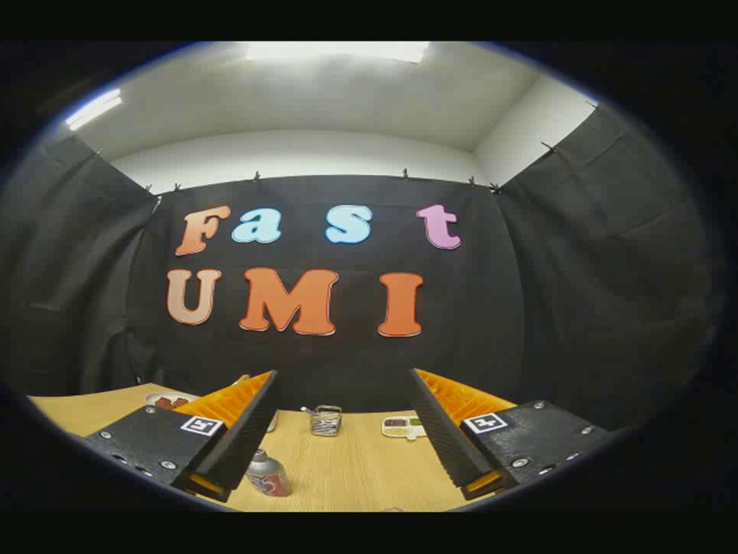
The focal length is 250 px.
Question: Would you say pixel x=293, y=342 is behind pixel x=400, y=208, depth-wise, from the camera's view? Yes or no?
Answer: No

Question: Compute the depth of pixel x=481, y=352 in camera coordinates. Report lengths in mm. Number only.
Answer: 984

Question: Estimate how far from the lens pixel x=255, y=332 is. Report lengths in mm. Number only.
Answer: 927

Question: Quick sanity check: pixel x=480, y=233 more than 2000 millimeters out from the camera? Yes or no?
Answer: No

